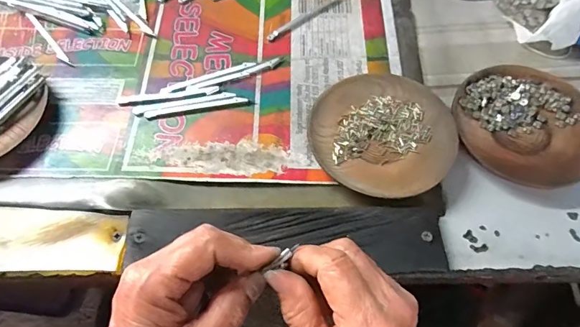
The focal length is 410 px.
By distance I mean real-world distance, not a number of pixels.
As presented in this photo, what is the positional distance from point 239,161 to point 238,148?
1.3 cm

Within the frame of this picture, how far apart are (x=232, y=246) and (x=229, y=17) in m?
0.274

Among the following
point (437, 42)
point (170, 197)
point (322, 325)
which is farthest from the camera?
point (437, 42)

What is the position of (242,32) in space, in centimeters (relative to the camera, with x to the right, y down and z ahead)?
(-4.8, -12.9, 40.1)

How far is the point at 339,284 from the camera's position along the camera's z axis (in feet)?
0.682

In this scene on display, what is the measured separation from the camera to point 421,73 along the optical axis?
38.3cm

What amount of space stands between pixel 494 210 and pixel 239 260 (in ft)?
0.693

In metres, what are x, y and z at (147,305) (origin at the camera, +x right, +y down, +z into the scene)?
(-0.070, 0.070, 0.195)

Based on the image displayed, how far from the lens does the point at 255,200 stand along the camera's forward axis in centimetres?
31.4

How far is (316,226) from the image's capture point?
303 millimetres

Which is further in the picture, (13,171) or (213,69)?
(213,69)

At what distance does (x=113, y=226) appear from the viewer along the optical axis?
11.97 inches

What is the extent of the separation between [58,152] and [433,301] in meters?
0.400

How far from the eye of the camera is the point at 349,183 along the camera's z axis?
314mm

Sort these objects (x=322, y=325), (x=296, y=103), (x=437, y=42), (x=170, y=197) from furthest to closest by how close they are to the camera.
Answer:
(x=437, y=42)
(x=296, y=103)
(x=170, y=197)
(x=322, y=325)

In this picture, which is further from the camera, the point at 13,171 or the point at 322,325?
the point at 13,171

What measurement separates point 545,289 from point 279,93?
2.552 feet

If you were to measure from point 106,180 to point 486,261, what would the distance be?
29.4 cm

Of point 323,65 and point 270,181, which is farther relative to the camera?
point 323,65

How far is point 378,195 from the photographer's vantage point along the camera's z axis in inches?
12.08

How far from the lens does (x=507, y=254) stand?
0.304m

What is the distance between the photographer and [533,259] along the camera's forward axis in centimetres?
30.2

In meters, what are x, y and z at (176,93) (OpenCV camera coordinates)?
(-0.103, -0.064, 0.364)
